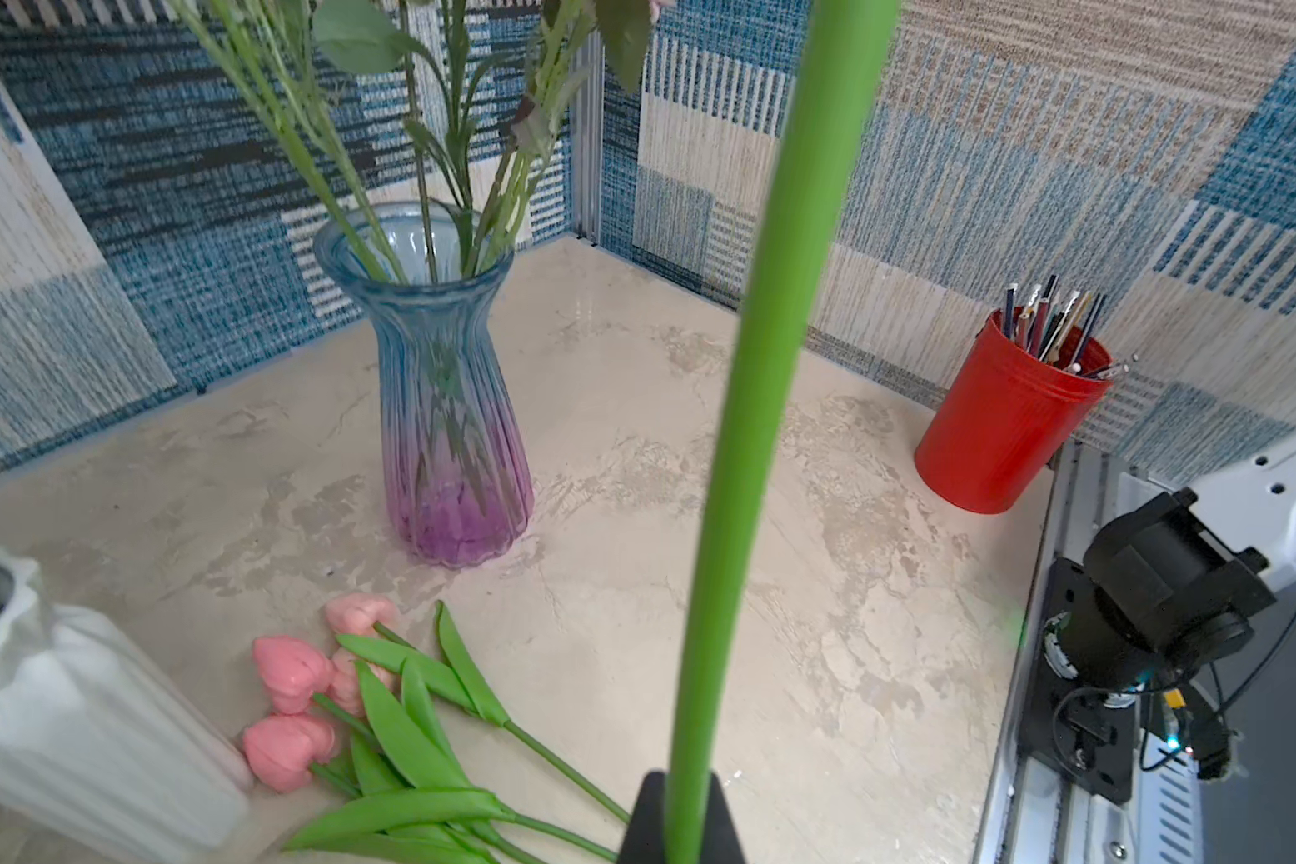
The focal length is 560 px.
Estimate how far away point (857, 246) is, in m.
0.69
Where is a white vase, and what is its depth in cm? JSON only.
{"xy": [57, 723], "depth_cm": 19.7}
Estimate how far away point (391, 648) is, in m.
0.34
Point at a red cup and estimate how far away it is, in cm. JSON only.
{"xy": [1017, 404], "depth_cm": 48.0}
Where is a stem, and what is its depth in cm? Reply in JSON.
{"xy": [511, 726], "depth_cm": 34.2}
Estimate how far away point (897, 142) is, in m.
0.61
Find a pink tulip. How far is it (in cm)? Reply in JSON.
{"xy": [284, 741], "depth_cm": 30.1}
